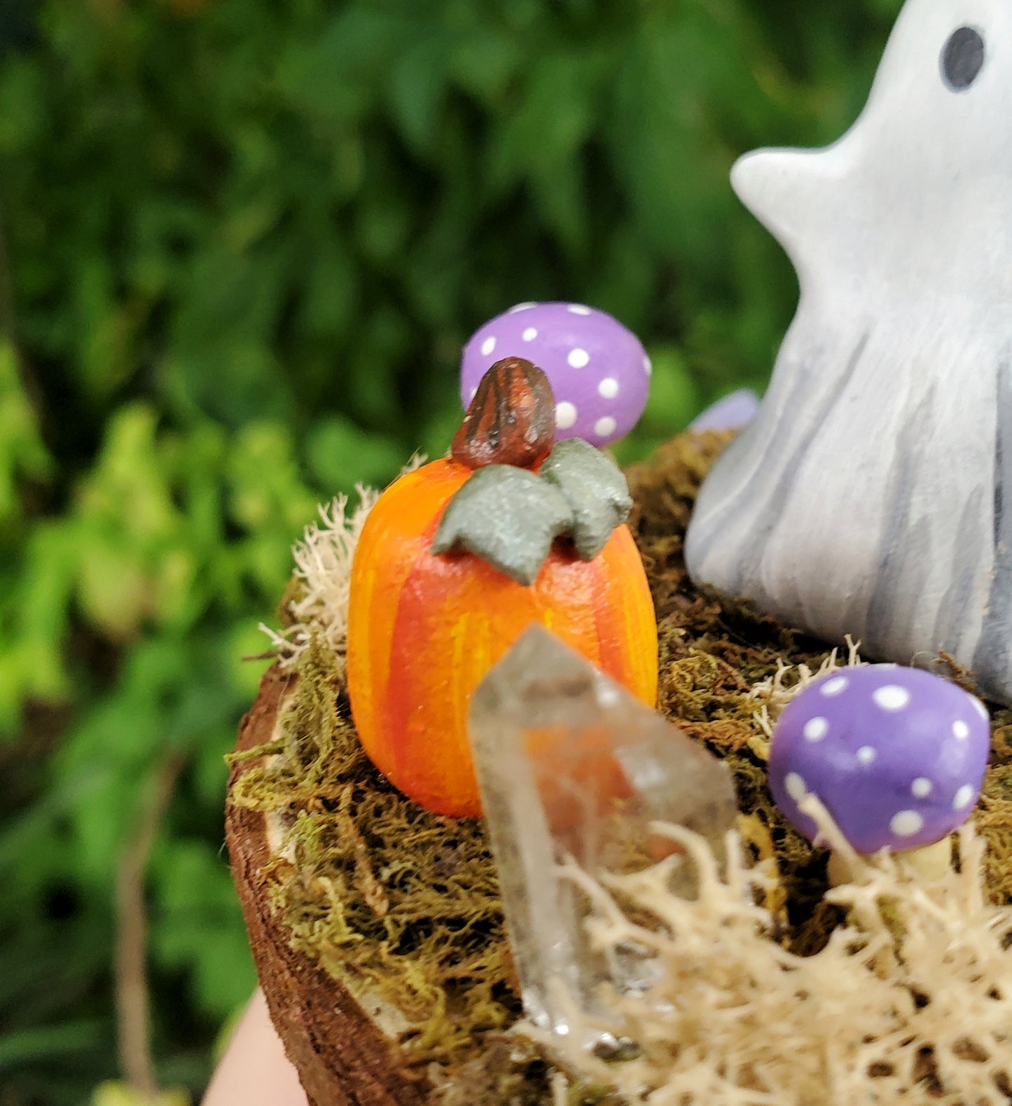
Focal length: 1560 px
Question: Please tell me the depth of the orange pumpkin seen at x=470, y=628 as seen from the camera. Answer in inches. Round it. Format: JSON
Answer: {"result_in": 5}

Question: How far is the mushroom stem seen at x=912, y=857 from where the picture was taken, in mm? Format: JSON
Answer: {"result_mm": 128}

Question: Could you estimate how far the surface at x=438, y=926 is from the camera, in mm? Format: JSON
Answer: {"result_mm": 133}

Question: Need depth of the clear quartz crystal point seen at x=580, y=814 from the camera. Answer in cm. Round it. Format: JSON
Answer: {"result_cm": 12}

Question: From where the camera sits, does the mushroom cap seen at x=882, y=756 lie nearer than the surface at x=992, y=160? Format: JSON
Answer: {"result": true}

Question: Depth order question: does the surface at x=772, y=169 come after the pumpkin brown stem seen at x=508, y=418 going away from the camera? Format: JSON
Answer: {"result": true}

